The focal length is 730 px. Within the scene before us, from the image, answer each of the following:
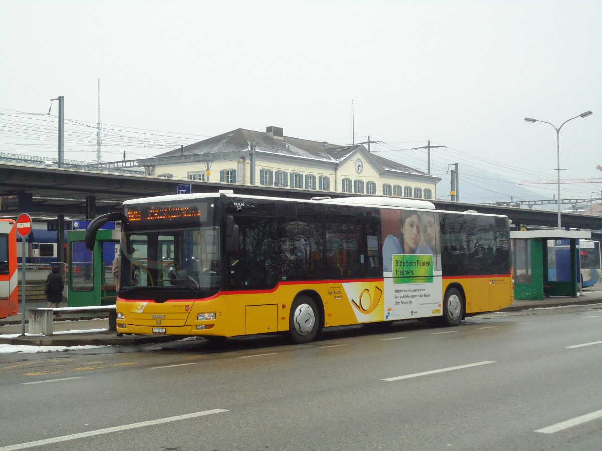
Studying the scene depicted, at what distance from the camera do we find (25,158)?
5550 cm

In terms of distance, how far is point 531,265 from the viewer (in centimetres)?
2980

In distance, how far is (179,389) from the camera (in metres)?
8.95

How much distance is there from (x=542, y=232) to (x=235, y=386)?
22.7 m

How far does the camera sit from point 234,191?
40.0 m

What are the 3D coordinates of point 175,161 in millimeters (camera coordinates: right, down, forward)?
(-12990, -6638, 75562)

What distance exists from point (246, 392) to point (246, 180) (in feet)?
211

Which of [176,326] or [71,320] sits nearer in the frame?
[176,326]

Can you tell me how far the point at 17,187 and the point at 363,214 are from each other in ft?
75.8

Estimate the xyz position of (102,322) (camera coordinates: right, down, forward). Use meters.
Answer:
(-5.72, 2.79, 20.92)

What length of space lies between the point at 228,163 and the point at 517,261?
1846 inches

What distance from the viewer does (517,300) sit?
1202 inches

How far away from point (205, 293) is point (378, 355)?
3.24m

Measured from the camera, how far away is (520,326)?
1809 centimetres

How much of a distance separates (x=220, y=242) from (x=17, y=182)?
71.8 feet

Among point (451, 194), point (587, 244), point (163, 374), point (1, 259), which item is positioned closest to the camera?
point (163, 374)

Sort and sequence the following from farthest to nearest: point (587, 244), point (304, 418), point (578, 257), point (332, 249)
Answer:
1. point (587, 244)
2. point (578, 257)
3. point (332, 249)
4. point (304, 418)

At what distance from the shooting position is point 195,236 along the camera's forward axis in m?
13.3

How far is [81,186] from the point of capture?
34906mm

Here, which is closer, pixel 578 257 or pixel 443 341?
pixel 443 341

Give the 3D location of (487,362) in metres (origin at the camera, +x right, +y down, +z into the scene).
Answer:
(2.85, 2.10, 11.12)

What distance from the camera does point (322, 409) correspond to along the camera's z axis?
759 centimetres
